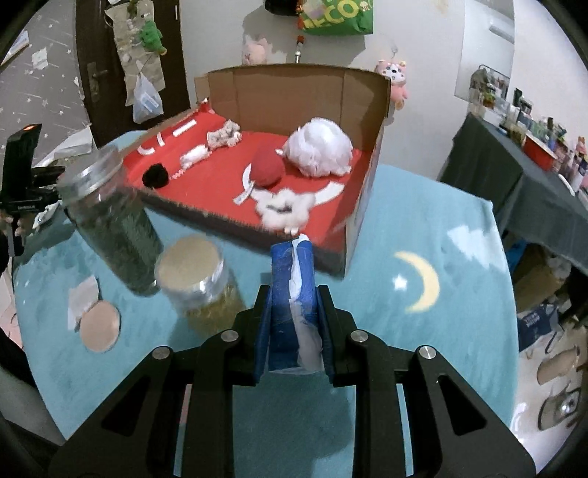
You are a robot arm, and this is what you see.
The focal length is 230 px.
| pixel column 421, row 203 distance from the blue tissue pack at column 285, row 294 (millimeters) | 243 |
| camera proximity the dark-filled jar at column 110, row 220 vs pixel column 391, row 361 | pixel column 391, row 361 |
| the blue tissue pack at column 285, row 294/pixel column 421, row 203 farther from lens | pixel column 421, row 203 |
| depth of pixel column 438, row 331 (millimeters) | 146 |
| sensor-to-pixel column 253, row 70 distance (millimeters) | 322 |
